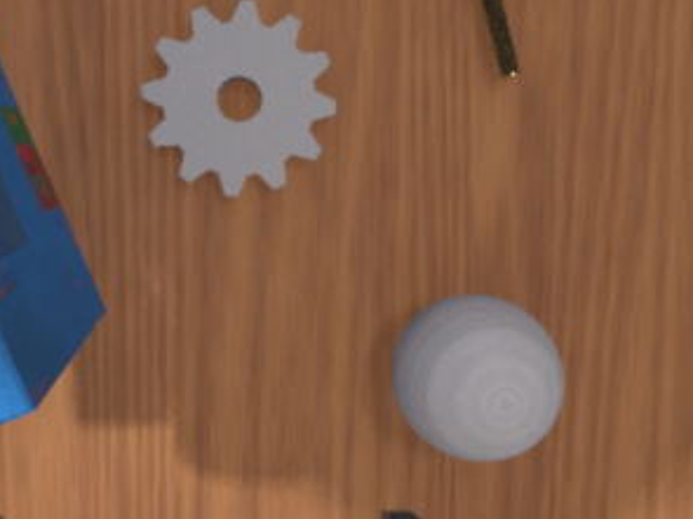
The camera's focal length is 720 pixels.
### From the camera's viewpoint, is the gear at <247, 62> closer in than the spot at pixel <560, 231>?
yes

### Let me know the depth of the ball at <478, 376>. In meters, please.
about 0.165 meters

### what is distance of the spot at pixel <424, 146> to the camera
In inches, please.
about 7.6 inches

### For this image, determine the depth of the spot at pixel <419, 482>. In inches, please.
about 8.2 inches

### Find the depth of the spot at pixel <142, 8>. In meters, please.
about 0.176 meters

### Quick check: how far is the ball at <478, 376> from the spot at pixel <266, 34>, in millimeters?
about 94 millimeters

